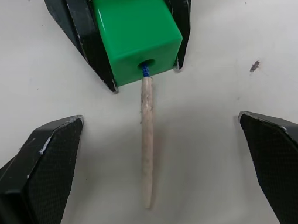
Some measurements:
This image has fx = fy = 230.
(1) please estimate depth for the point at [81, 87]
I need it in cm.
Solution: 10.3 centimetres.
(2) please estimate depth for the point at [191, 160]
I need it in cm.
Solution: 9.9 centimetres.
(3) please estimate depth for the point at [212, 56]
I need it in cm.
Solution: 11.2 centimetres.
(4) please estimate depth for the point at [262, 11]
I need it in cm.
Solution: 12.1 centimetres.
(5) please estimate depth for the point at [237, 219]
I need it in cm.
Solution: 9.5 centimetres.
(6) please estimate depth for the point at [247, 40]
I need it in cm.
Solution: 11.6 centimetres.
